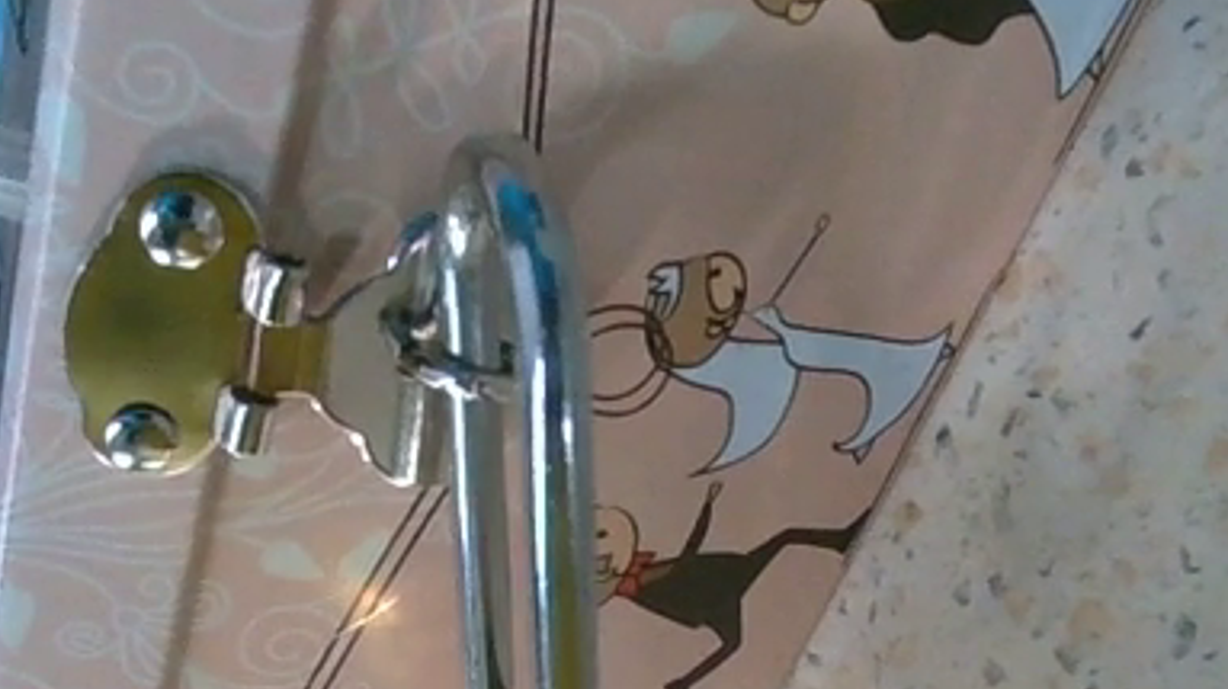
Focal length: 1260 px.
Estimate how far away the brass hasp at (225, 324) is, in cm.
8.6
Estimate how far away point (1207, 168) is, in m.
0.102
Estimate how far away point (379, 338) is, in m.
0.092
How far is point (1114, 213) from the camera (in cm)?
10.9
